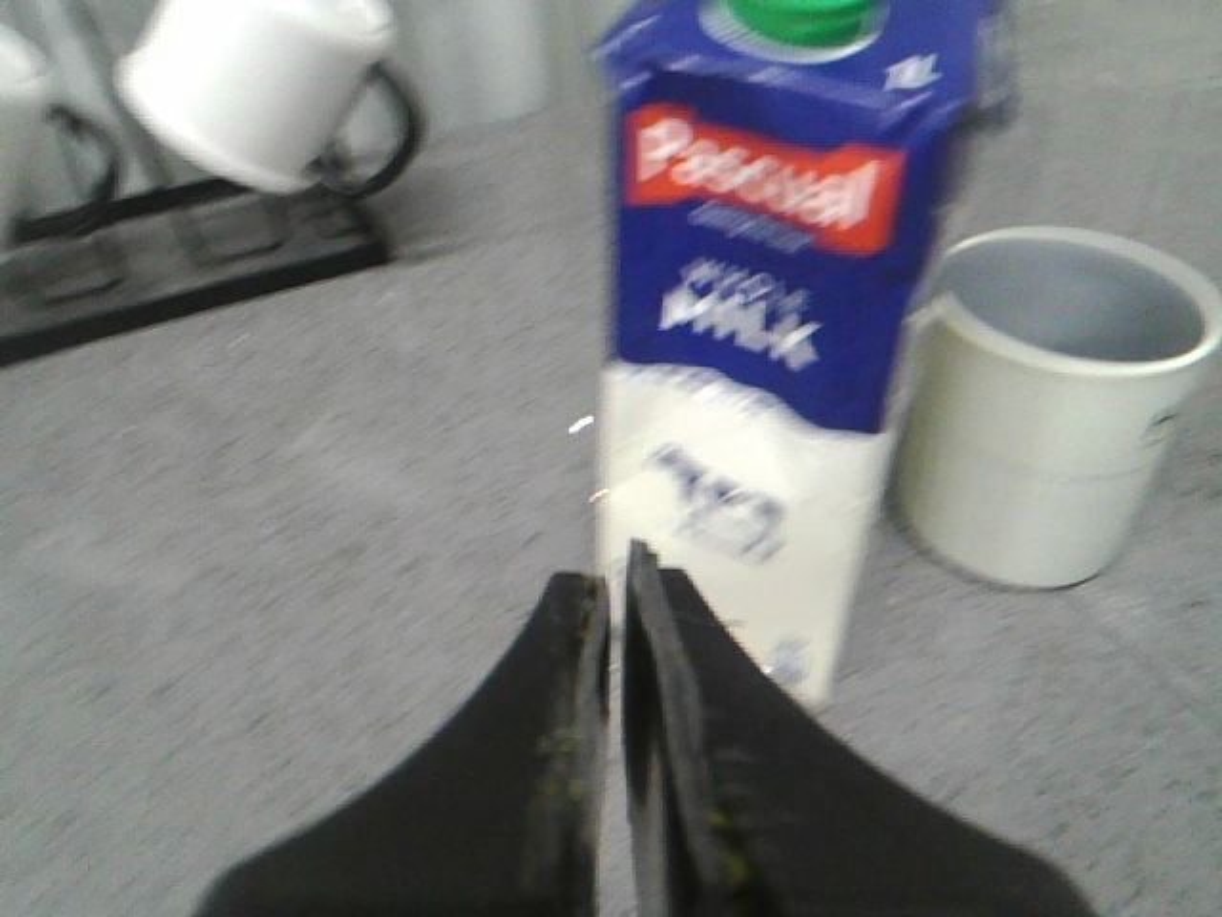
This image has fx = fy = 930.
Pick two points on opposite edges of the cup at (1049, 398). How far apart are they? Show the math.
True span ≈ 12.0 cm
Endpoints: (991, 582), (1102, 234)
Apparent span = √((1102 − 991)² + (582 − 234)²) = 365 px
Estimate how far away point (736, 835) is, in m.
0.063
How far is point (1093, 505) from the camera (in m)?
0.293
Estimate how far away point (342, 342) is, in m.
0.445
